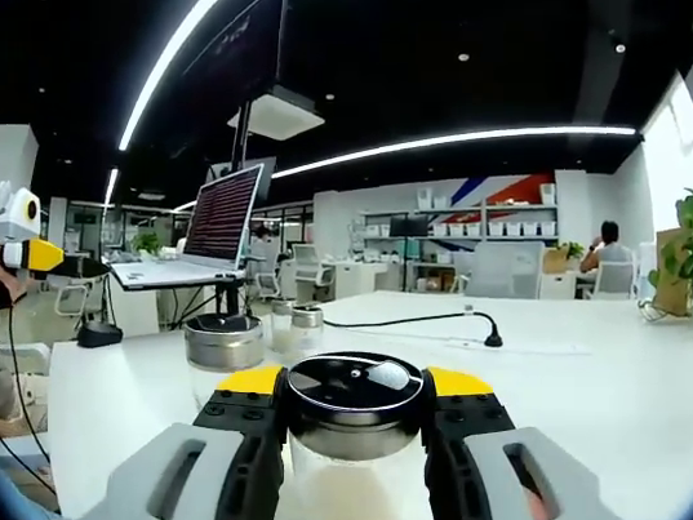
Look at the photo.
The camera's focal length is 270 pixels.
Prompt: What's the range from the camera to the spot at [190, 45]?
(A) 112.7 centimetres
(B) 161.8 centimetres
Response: B

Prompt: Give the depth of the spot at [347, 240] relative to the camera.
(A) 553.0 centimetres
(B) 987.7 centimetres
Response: A

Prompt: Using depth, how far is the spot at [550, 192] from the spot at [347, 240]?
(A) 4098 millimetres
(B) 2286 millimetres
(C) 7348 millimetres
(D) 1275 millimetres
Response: A

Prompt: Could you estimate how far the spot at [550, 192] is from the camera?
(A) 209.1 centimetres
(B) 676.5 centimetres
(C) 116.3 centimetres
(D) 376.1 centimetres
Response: D

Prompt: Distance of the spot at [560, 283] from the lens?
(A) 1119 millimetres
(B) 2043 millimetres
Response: B

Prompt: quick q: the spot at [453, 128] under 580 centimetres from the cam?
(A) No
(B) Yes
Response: B

